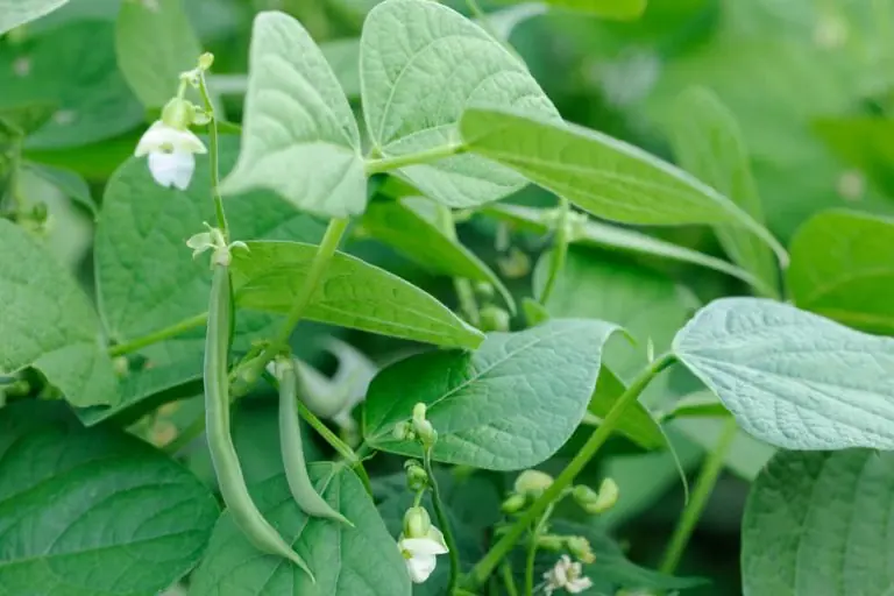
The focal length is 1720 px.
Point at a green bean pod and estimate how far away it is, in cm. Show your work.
Location: (221, 430)
Edges: (214, 267), (259, 548)
Apparent span = sqrt((259 - 214)**2 + (548 - 267)**2) = 285 px
Actual span ~ 8.0 cm
Depth = focal length * actual span / apparent span = 1720 * 8.0 / 285 = 48.3 cm
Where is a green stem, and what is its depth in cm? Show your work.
Location: (567, 470)
Edges: (469, 587), (669, 354)
Apparent span = sqrt((669 - 469)**2 + (587 - 354)**2) = 307 px
Actual span ~ 9.8 cm
Depth = focal length * actual span / apparent span = 1720 * 9.8 / 307 = 54.9 cm
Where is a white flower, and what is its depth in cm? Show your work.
Location: (170, 154)
Edges: (151, 126), (189, 184)
Apparent span = sqrt((189 - 151)**2 + (184 - 126)**2) = 69 px
Actual span ~ 2.0 cm
Depth = focal length * actual span / apparent span = 1720 * 2.0 / 69 = 49.9 cm
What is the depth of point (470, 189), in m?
0.519
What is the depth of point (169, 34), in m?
0.685
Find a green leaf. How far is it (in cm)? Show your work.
Location: (600, 172)
Edges: (460, 121), (783, 249)
Apparent span = sqrt((783 - 460)**2 + (249 - 121)**2) = 347 px
Actual span ~ 9.6 cm
Depth = focal length * actual span / apparent span = 1720 * 9.6 / 347 = 47.6 cm
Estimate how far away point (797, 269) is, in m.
0.704
